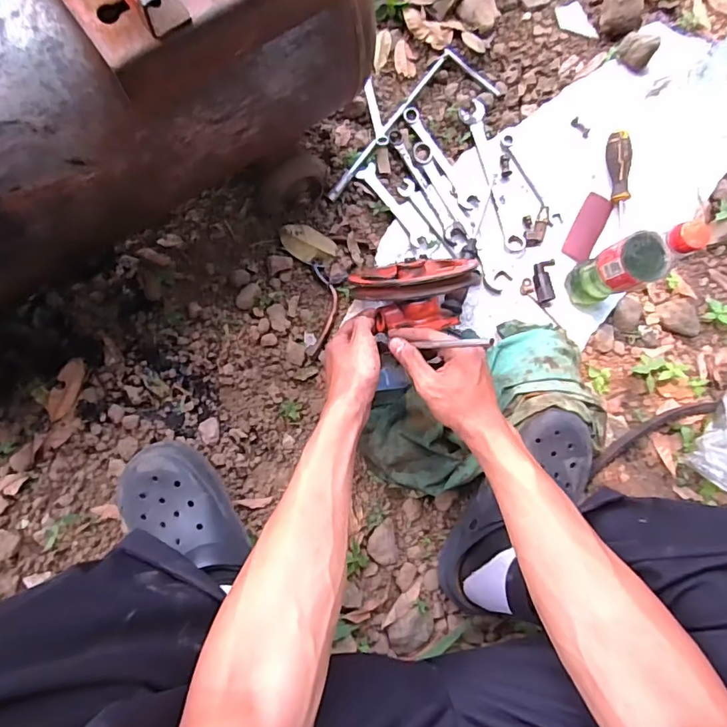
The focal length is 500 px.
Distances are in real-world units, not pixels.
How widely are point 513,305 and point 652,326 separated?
0.204 m

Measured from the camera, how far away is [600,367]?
2.256 feet

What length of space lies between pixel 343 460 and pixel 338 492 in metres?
0.032

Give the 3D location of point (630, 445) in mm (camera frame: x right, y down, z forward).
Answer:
(357, 109, 667)

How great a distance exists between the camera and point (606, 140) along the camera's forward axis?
27.54 inches

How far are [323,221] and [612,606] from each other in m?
0.529

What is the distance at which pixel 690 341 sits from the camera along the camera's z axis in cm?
71.7

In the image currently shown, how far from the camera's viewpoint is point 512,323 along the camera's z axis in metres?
0.649

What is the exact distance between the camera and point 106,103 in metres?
0.391

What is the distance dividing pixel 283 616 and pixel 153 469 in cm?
28.4

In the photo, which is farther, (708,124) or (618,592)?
(708,124)

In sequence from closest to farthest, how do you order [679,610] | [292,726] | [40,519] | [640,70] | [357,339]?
1. [292,726]
2. [679,610]
3. [357,339]
4. [40,519]
5. [640,70]

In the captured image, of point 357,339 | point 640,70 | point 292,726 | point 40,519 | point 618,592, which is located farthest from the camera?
point 640,70

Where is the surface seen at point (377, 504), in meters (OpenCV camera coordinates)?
(0.017, 0.179, 0.633)

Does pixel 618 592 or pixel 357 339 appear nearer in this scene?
pixel 618 592

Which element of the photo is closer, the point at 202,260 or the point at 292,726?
the point at 292,726

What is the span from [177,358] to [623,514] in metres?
0.539

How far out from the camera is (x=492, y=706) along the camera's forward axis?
383mm

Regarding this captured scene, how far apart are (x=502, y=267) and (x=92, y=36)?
0.505 m

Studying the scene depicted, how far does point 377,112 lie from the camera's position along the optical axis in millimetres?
678

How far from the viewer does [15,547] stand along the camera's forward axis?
0.573 meters

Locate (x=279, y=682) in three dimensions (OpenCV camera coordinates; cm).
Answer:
(-4.9, 18.8, 29.5)

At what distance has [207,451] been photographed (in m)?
0.610
